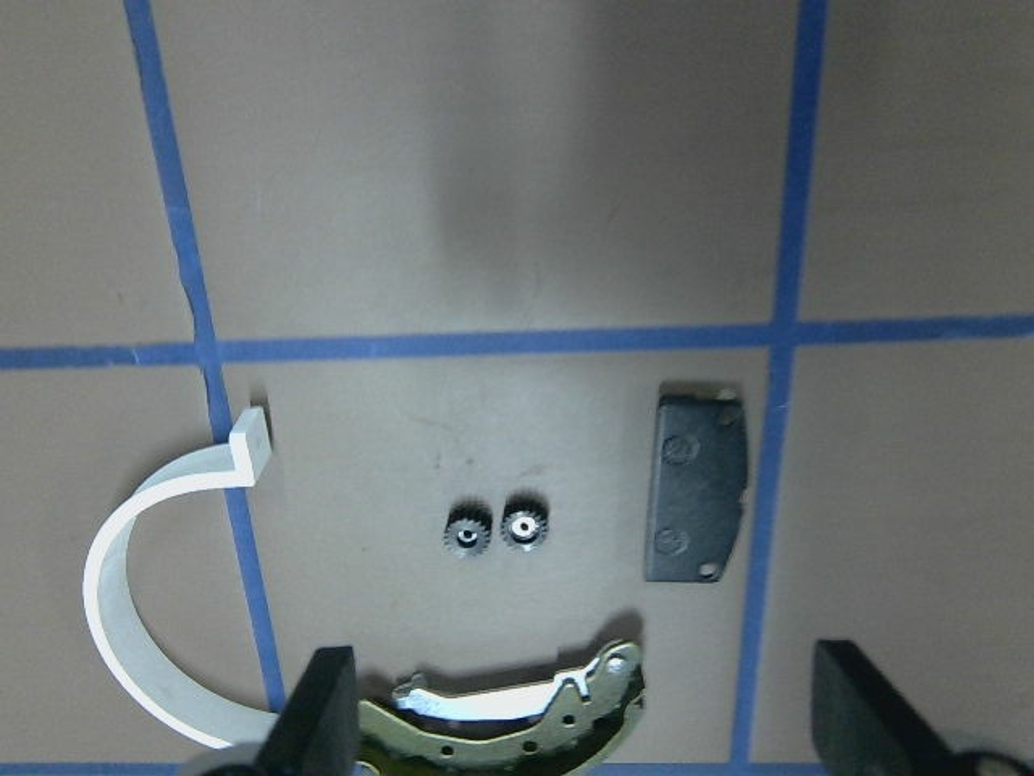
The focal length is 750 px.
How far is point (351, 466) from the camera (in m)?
0.337
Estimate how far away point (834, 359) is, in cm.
30.9
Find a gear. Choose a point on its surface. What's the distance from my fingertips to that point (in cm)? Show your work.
Where the fingertips would meet: at (579, 659), depth ~ 16.0 cm
Gear: at (469, 529), depth ~ 33.5 cm
Forward = object depth - fingertip depth = 33.5 - 16.0 = 17.5 cm
Right of the fingertips ~ -3.6 cm
Down from the fingertips ~ 0.4 cm
Straight-line distance = sqrt(forward**2 + right**2 + down**2) = sqrt(17.5**2 + (-3.6)**2 + 0.4**2) = 17.9 cm
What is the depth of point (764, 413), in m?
0.319
